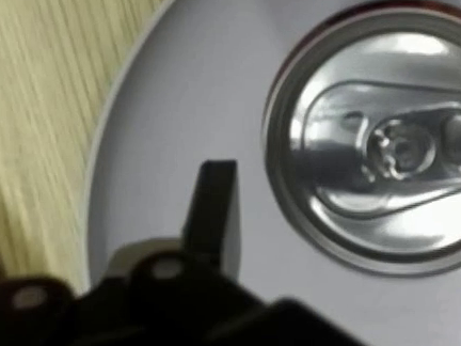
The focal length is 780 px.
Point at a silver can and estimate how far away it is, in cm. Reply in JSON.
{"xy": [402, 122], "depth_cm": 15.0}
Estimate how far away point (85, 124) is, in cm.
26.8
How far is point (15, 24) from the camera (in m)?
0.262
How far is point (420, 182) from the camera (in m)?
0.152
